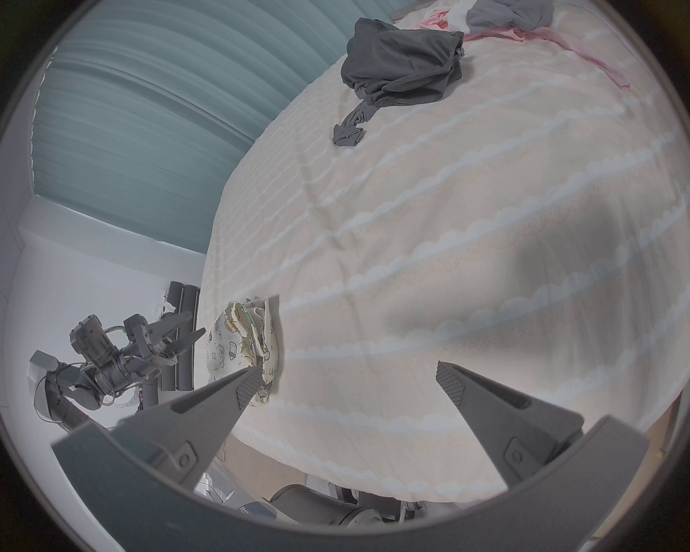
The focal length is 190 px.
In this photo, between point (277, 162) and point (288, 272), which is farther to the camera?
point (277, 162)

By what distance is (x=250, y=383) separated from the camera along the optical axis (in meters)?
0.079

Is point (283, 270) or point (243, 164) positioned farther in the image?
point (243, 164)

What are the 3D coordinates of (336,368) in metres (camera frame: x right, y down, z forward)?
(-0.009, 0.108, 0.206)

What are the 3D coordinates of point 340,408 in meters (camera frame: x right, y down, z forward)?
(-0.004, 0.152, 0.187)

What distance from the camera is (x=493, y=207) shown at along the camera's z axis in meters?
0.139

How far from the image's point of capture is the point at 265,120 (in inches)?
40.90

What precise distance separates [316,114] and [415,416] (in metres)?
0.728

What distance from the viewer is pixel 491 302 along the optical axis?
0.128 meters

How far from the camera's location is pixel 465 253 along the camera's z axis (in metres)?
0.151

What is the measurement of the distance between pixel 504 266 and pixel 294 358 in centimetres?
27.3

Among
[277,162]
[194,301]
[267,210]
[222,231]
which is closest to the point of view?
[267,210]

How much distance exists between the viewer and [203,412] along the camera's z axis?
0.045 meters

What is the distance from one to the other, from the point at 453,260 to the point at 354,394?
17.1cm

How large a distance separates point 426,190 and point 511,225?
9.8 cm

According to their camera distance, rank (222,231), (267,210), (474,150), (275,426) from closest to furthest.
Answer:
(474,150), (275,426), (267,210), (222,231)

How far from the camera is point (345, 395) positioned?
189 millimetres

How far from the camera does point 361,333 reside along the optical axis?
19.8 cm

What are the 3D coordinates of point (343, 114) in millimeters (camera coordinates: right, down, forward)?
(-2, -380, 350)

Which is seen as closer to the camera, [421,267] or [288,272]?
[421,267]

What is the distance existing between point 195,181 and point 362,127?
1.780 m

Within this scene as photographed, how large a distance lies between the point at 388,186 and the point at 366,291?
0.138 metres

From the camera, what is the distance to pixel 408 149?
215 mm
